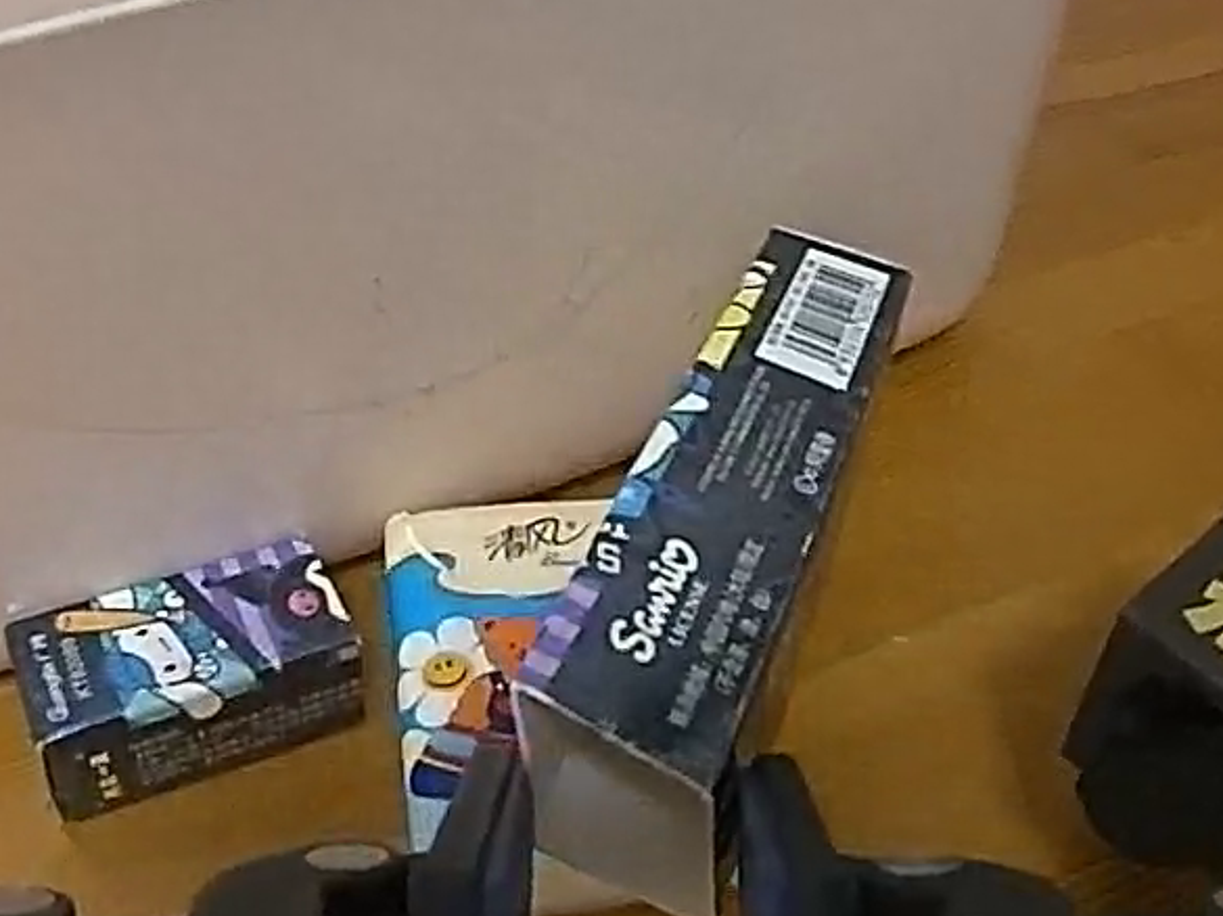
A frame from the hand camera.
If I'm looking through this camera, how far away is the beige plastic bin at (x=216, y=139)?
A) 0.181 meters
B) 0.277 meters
A
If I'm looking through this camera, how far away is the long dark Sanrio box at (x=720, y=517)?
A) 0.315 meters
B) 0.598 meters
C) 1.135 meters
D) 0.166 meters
D
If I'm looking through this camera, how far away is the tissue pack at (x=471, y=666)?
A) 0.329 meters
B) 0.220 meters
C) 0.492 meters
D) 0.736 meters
B
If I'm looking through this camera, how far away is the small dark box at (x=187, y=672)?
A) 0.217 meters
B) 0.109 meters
A
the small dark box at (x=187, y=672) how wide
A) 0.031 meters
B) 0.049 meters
A
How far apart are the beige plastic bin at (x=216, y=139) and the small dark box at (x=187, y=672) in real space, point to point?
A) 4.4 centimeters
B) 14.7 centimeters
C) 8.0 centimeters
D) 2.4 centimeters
C
